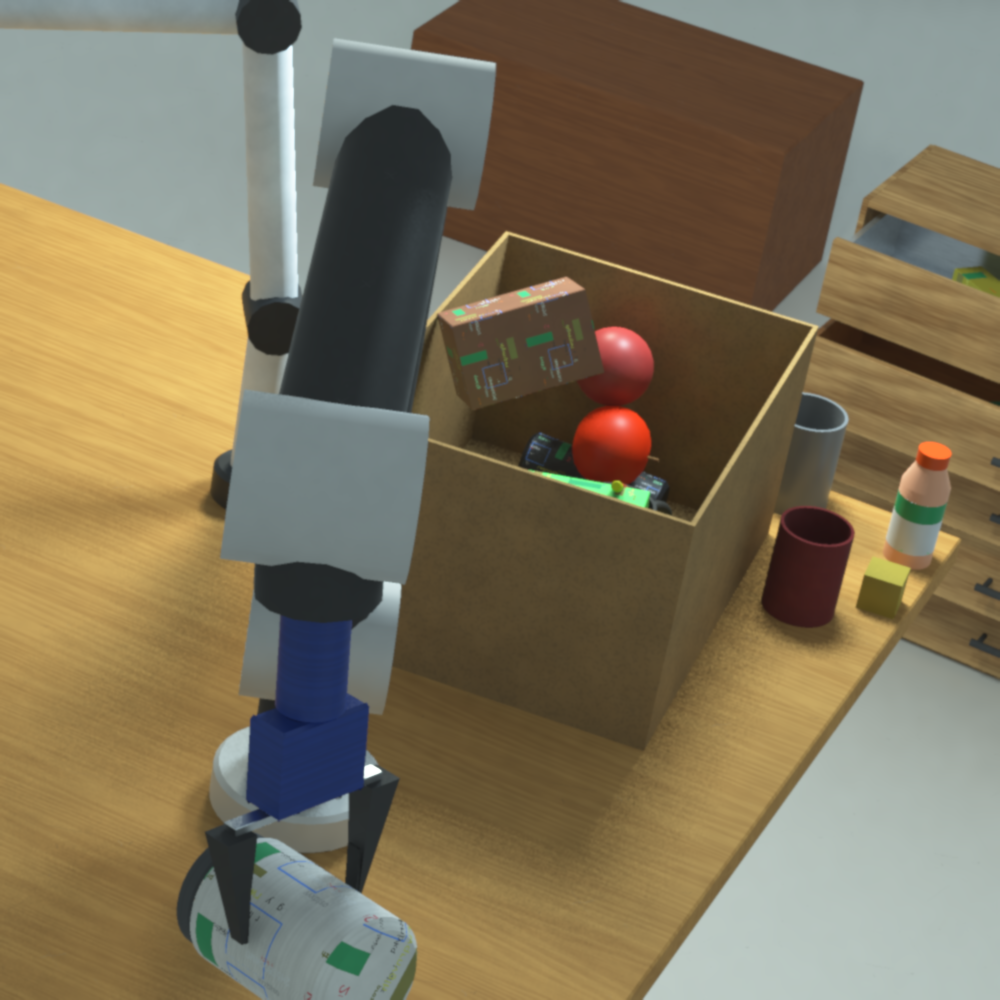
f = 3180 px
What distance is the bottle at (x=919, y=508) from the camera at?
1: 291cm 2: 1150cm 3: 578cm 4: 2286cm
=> 1
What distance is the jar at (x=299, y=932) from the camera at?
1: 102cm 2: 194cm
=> 2
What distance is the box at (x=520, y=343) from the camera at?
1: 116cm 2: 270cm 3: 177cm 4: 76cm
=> 2
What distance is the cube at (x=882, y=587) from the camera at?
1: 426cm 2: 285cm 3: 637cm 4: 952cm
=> 2
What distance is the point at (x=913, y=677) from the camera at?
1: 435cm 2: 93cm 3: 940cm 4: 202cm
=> 1
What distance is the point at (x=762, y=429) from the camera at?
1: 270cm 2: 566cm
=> 1
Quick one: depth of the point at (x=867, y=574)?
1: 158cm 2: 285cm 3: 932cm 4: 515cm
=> 2
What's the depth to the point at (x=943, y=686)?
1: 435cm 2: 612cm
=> 1
